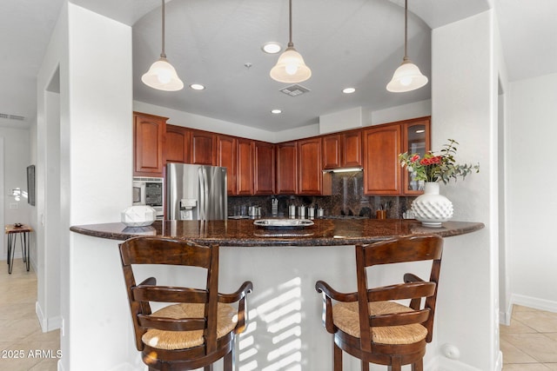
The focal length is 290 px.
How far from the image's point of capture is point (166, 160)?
3.83m

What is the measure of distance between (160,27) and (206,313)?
218 cm

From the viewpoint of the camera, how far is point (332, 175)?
4922 mm

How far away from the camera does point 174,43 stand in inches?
96.5

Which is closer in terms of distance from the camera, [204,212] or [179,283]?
[179,283]

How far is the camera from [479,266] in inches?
73.4

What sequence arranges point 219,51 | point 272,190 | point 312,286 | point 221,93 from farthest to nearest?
1. point 272,190
2. point 221,93
3. point 219,51
4. point 312,286

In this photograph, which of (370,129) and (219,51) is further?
(370,129)

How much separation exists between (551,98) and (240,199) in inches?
176

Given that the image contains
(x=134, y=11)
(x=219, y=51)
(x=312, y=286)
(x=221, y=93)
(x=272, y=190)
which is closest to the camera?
(x=312, y=286)

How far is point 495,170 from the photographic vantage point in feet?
6.49

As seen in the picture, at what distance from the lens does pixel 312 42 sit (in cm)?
244

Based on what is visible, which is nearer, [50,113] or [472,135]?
[472,135]

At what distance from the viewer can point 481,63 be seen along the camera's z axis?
189 cm

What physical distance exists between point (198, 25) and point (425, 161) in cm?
192

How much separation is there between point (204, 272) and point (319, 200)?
3731 mm

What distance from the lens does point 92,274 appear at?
185 centimetres

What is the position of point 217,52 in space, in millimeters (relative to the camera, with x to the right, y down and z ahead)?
(-560, -1216, 2613)

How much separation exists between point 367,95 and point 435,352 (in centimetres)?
295

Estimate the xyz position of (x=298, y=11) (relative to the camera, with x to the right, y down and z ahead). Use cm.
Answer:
(14, -124, 204)

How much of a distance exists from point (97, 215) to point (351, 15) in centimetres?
226

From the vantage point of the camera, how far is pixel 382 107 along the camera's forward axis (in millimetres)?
4305

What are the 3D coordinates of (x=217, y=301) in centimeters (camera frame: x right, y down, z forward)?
(-23, 43, 106)
